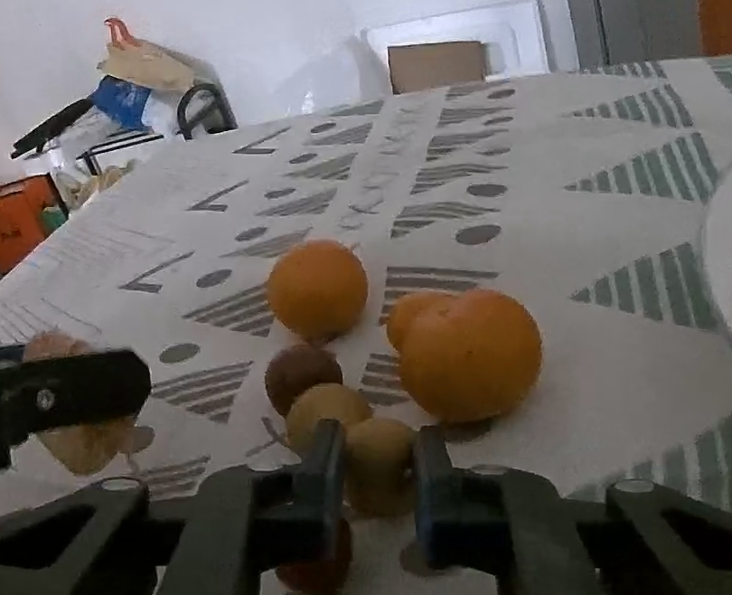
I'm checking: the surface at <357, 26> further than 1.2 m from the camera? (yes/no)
yes
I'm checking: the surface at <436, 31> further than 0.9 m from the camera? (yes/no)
yes
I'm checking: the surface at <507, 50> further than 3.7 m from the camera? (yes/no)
no
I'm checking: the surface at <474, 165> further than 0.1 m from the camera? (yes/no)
yes
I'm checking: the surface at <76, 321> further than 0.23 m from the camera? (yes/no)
yes
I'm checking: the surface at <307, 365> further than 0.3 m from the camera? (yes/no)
no
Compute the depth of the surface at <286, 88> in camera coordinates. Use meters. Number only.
1.61
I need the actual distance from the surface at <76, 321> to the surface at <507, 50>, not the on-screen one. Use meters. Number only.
1.42
